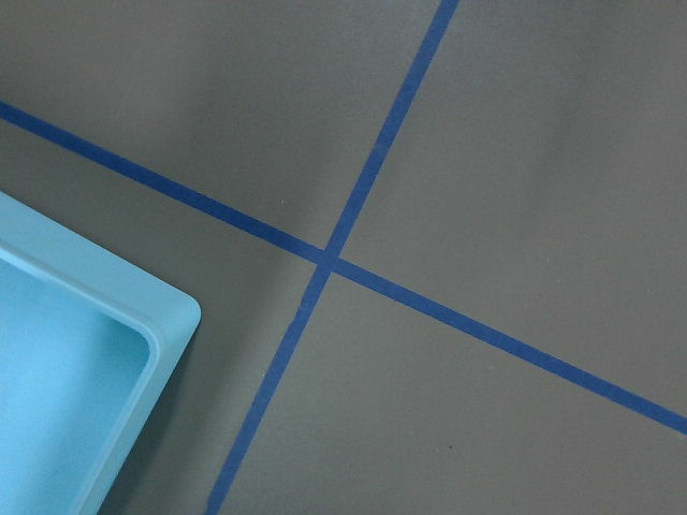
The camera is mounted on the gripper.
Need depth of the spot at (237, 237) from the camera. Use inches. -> 12.7 inches
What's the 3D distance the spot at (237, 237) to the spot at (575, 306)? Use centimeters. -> 22.5 centimeters
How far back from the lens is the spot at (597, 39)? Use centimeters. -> 31.3 centimeters
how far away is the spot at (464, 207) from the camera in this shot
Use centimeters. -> 32.0 centimeters
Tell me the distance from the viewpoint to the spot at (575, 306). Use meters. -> 0.324 meters
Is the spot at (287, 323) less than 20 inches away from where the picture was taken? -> yes
